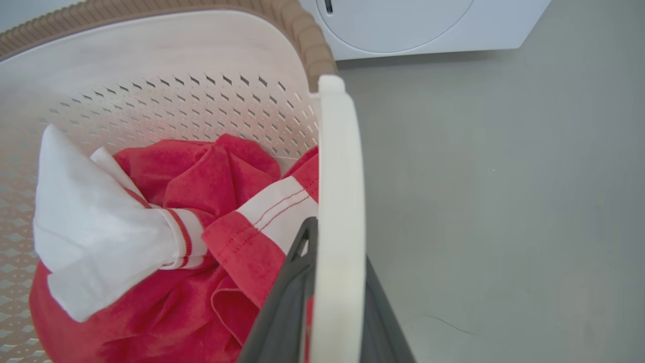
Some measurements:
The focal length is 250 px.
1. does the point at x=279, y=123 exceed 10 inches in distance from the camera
no
